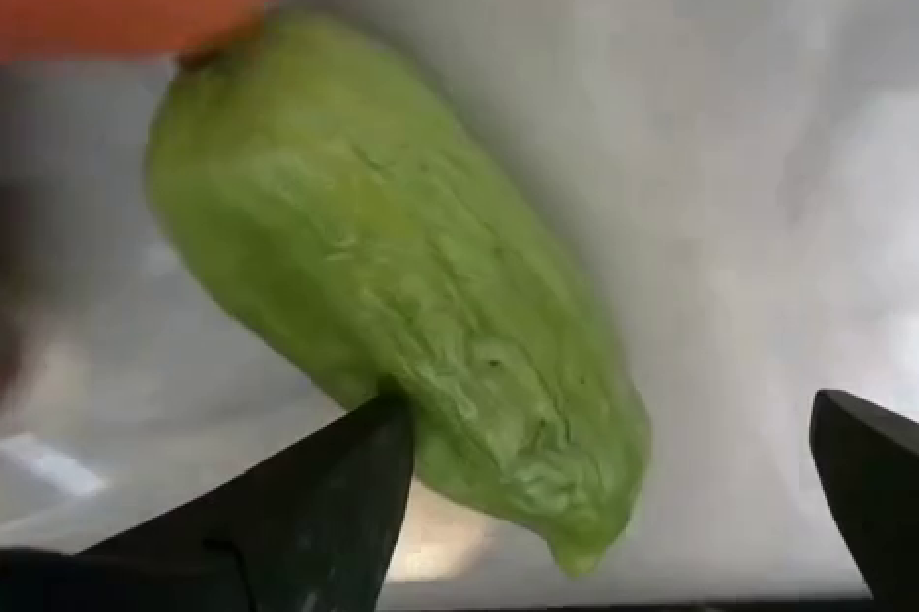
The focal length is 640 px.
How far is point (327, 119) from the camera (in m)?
0.088
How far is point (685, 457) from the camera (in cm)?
16.8
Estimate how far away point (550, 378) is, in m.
0.114
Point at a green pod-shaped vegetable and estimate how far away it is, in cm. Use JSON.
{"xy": [410, 268], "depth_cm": 9.8}
